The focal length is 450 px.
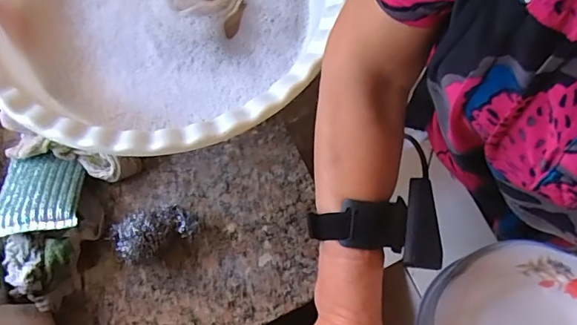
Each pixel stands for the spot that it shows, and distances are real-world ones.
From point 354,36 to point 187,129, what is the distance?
0.167 meters

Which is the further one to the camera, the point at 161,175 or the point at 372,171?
the point at 161,175

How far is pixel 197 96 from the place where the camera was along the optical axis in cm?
46.2

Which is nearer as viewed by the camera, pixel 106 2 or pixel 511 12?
pixel 511 12

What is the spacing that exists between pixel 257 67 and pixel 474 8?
0.282 meters

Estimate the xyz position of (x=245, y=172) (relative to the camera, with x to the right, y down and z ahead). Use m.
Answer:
(-0.049, 0.011, 0.509)

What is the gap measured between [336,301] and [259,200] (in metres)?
0.182

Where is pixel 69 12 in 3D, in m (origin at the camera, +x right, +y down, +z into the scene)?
(-0.242, -0.165, 0.496)

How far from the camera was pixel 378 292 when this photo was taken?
0.340 m

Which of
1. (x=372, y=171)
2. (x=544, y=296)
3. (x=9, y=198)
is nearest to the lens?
(x=372, y=171)

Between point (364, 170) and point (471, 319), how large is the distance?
16.8 cm

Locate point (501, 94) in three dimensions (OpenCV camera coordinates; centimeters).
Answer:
(11.1, -3.5, 23.4)

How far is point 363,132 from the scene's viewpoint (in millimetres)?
326

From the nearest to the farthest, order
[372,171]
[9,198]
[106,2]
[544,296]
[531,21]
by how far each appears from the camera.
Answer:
[531,21]
[372,171]
[544,296]
[9,198]
[106,2]

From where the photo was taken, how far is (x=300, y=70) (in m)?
0.404

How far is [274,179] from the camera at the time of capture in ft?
1.656

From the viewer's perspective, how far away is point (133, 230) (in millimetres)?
446

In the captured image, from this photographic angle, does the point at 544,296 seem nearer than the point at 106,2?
Yes

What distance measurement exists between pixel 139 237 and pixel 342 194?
22.2 cm

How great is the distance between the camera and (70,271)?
1.514 feet

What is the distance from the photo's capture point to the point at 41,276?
1.455ft

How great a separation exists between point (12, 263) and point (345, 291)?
333mm

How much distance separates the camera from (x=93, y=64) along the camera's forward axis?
47.4 centimetres
